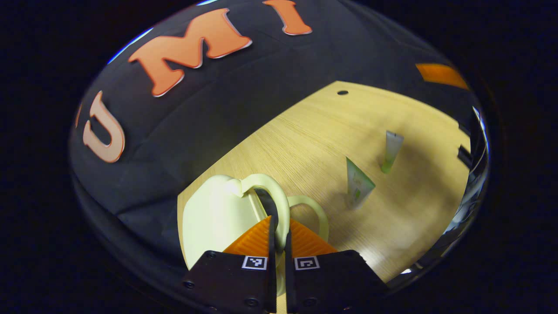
How far is point 266,256 from where the picture was taken?
A. 1.9 cm
B. 3.6 cm
C. 6.9 cm
D. 1.0 cm
Answer: C.
Is point 165,150 at a shallower depth than point 175,228?
A. No
B. Yes
Answer: B.
Where along the depth axis is point 226,61, counting from the camera?
A. 84.2 cm
B. 38.9 cm
Answer: B.
Please report the distance between the lens and point 175,164.
A. 53.1 cm
B. 226.8 cm
C. 109.7 cm
Answer: A.
How far apart, point to point, are point 165,150 and point 175,228?
A. 113.5 cm
B. 25.7 cm
C. 54.0 cm
Answer: C.
Between point 226,61 and point 171,102, how far is it?
A. 71.9 cm
B. 45.8 cm
C. 29.2 cm
D. 18.6 cm
Answer: C.
What is the distance between the camera and point 171,102?
A. 39.8 cm
B. 81.4 cm
C. 9.5 cm
D. 19.4 cm
Answer: A.
